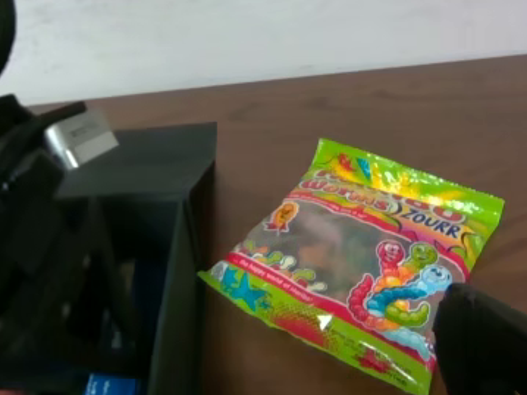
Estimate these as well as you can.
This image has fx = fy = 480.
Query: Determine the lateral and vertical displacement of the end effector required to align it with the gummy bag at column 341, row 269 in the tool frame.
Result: right by 8.4 cm, down by 11.6 cm
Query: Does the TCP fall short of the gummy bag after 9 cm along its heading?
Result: yes
